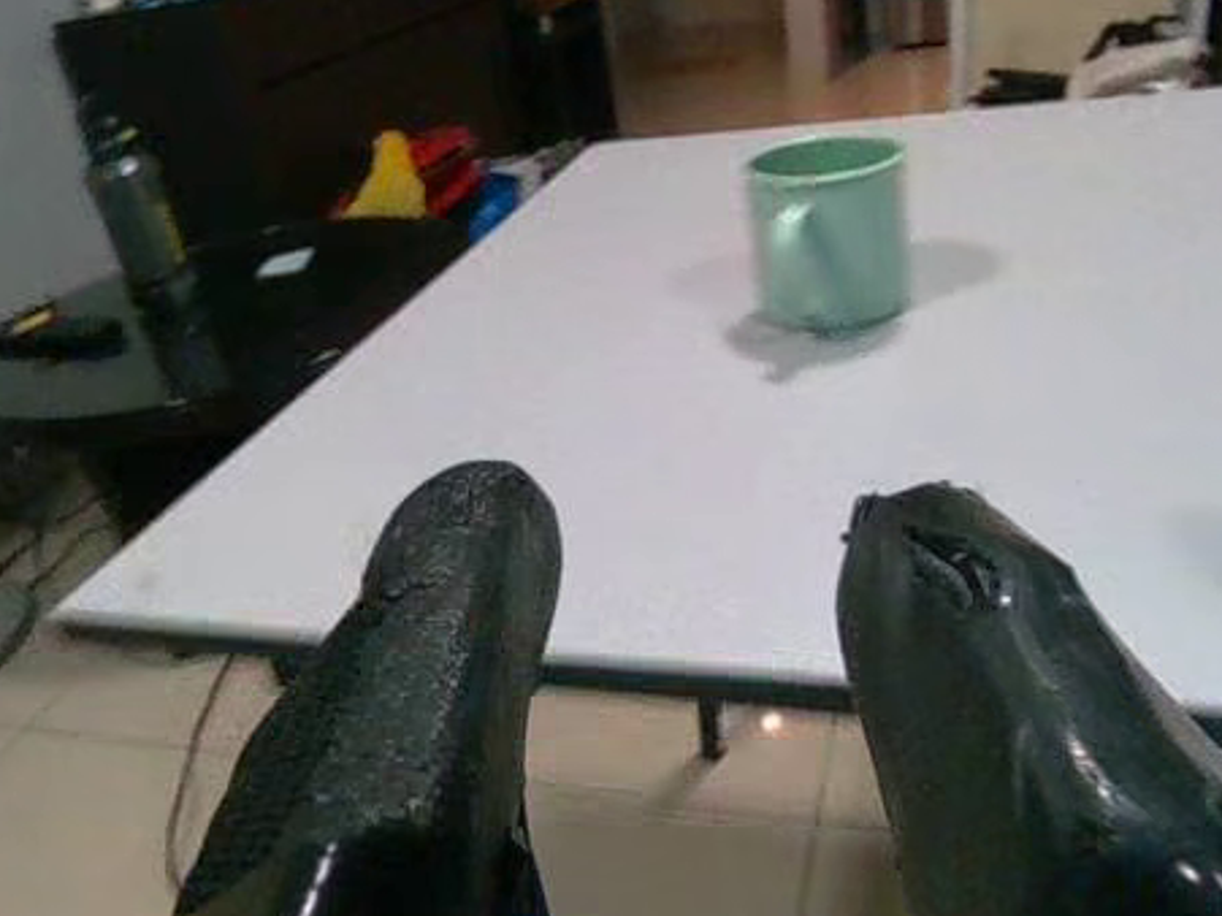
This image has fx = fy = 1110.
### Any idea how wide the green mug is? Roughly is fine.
7cm.

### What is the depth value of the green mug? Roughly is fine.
50cm.

